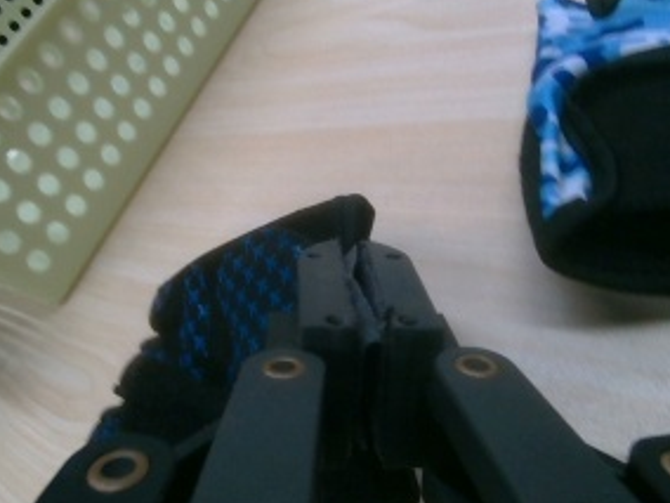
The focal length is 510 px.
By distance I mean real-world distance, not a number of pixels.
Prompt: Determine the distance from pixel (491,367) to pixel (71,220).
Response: The direct distance between pixel (491,367) and pixel (71,220) works out to 21.0 cm.

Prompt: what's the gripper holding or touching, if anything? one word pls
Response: Glove

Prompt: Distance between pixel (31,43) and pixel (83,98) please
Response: Pixel (31,43) and pixel (83,98) are 2.9 cm apart.

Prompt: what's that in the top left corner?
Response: It's a pale yellow-green plastic basket with round holes.

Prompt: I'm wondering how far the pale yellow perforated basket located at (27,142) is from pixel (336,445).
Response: The Euclidean distance from pixel (336,445) to the pale yellow perforated basket located at (27,142) measures 19.5 cm.

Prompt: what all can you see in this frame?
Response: A perforated plastic basket, two black and blue gloves, and the gripper over a light wood surface.

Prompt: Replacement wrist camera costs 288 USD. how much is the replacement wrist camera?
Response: 288 USD

